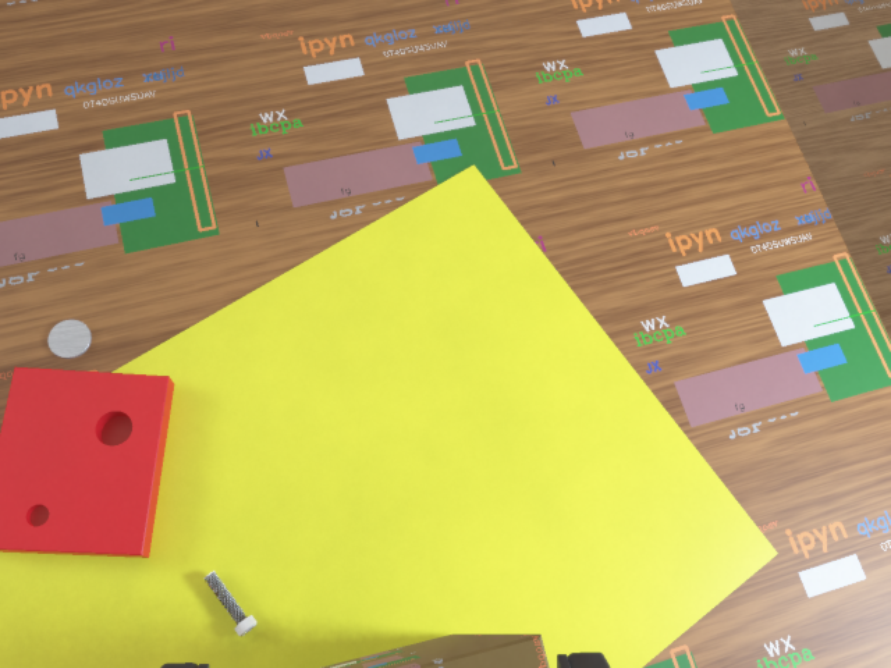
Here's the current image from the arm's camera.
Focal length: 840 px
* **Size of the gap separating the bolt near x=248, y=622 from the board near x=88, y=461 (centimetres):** 3 centimeters
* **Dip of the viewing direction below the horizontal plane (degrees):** 69°
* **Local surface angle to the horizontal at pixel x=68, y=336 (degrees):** 0°
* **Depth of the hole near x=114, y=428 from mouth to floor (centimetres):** 1 centimeter
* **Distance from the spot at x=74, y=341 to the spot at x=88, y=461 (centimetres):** 7 centimeters
